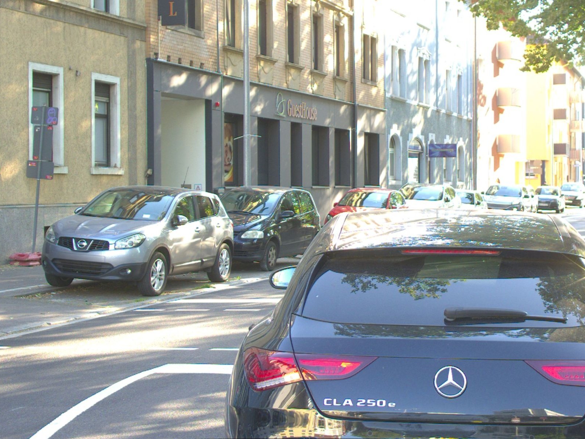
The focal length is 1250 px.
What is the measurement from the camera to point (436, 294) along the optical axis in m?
4.72

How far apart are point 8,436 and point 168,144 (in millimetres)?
21152

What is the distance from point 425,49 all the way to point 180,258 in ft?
119

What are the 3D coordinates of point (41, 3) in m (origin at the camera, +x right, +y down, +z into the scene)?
(-4.83, -4.12, 24.11)

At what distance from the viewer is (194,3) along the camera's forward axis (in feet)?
94.8

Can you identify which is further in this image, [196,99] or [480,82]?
[480,82]

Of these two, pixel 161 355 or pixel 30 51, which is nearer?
pixel 161 355

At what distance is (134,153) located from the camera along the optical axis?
1094 inches

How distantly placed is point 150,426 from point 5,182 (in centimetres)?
1537

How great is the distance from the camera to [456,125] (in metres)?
60.5

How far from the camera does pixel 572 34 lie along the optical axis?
48463 millimetres

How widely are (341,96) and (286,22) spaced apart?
5.81 m

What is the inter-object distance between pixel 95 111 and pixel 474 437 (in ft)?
73.9

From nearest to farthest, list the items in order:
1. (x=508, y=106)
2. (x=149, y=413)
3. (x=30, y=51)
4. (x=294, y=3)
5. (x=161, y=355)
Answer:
(x=149, y=413) < (x=161, y=355) < (x=30, y=51) < (x=294, y=3) < (x=508, y=106)

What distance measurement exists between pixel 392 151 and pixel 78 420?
39807mm

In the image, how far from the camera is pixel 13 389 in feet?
33.9

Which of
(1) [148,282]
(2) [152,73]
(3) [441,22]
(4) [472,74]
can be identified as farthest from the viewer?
(4) [472,74]

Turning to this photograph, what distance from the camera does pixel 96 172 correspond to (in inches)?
1029

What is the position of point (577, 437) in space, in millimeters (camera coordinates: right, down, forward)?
(977, 741, 4289)

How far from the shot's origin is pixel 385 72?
47.5m

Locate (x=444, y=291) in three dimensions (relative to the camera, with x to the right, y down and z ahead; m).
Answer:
(0.57, 0.27, 4.73)

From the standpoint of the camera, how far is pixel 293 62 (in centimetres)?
3782

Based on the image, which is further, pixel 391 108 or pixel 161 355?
pixel 391 108
